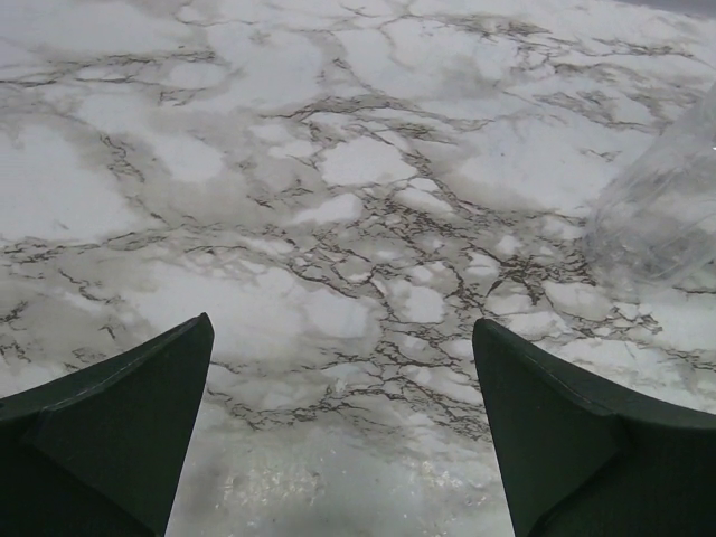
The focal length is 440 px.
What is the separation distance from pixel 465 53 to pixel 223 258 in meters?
0.259

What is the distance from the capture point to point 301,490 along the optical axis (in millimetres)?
175

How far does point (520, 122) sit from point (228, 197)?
21.1 cm

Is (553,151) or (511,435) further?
(553,151)

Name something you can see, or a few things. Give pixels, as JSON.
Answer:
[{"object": "clear bottle", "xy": [669, 214]}]

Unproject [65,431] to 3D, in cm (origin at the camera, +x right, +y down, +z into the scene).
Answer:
(-5.2, 2.8, 7.6)

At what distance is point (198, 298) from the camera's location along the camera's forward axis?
0.208 meters

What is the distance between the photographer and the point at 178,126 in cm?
25.9

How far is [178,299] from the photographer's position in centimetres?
20.6

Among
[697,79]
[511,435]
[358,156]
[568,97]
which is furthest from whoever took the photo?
[697,79]

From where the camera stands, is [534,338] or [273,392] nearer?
[273,392]

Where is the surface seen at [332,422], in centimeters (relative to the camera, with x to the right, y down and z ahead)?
(-1.3, 6.4, 19.0)

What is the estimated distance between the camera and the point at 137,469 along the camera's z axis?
0.100 meters

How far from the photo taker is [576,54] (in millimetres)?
372

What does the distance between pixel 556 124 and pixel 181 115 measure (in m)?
0.258

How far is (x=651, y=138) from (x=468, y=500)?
0.302 meters

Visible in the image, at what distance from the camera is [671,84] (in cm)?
37.1

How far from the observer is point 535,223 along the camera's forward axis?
0.266 meters
